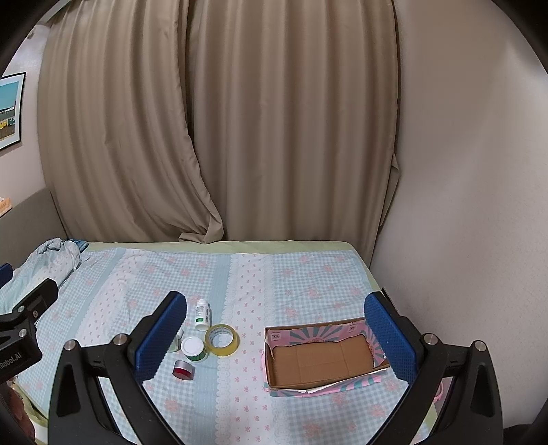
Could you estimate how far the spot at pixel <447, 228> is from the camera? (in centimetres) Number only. 52.9
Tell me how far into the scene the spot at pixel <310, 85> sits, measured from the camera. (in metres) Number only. 0.698
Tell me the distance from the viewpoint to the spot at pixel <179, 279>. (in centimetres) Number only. 75.7
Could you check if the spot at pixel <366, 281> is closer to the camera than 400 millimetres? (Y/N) N
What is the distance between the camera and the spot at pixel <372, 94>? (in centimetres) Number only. 68.4
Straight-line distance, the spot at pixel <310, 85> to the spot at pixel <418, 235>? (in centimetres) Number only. 74.6
